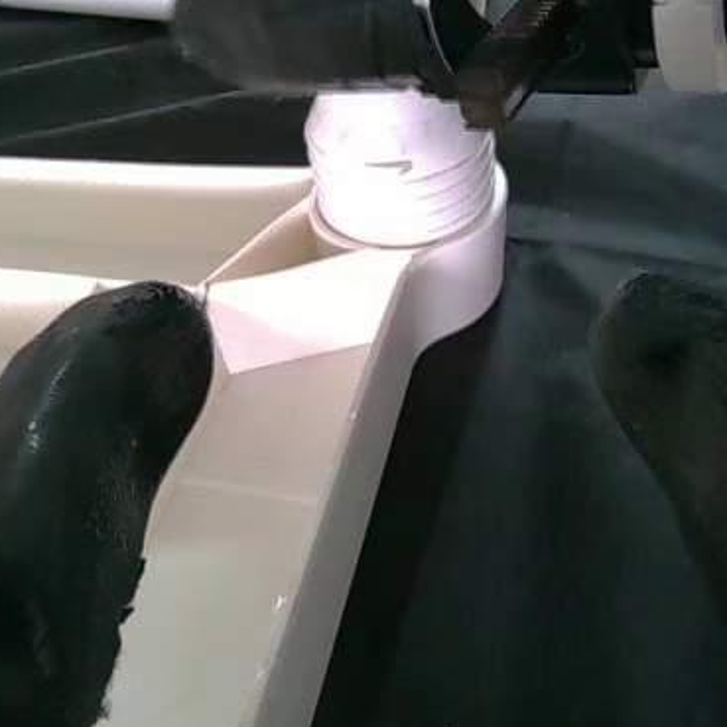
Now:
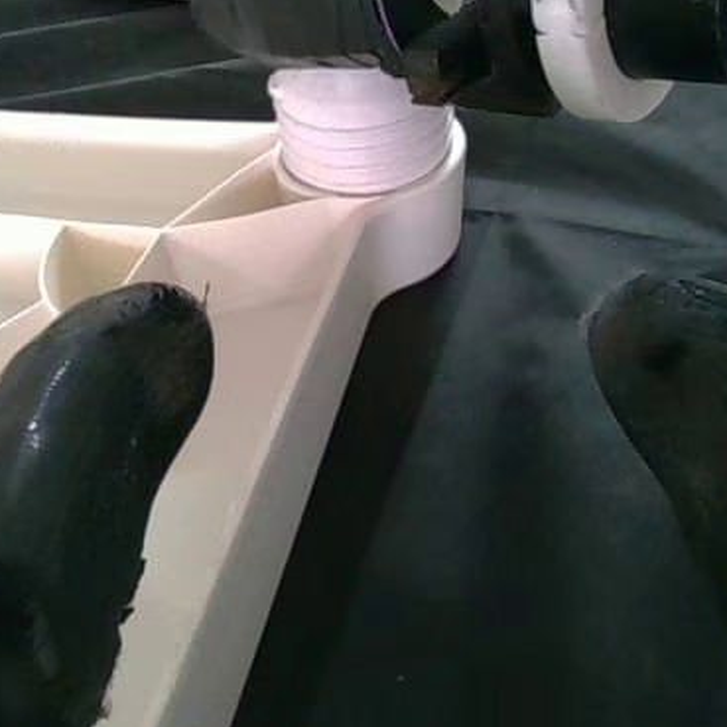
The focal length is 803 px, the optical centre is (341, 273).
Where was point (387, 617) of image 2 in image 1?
[414, 653]
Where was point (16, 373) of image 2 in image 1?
on the gripper
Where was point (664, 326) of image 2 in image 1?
on the gripper
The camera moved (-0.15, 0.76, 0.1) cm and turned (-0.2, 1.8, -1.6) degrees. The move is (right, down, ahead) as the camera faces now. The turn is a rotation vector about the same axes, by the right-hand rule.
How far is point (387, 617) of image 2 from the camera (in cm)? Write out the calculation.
Same point in image 1: (414, 653)
Lens distortion: small
With the camera's turn undone = (414, 653) rotated by (0.2, -1.8, 1.6) degrees = (378, 650)
Disparity in y = 650 − 617 = 33 px
Pixels from centre = 650 − 273 = 377 px
Depth = (focal length × move down − pixels from centre × move ahead) / disparity = (803 × 0.76 − 377 × 0.1) / 33 = (610.28 − 37.7) / 33 = 572.58 / 33 = 17.4 cm
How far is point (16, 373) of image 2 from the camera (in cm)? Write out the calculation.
Same point in image 1: it moves with the camera, so can't triangulate
Depth ≈ 7.4 cm
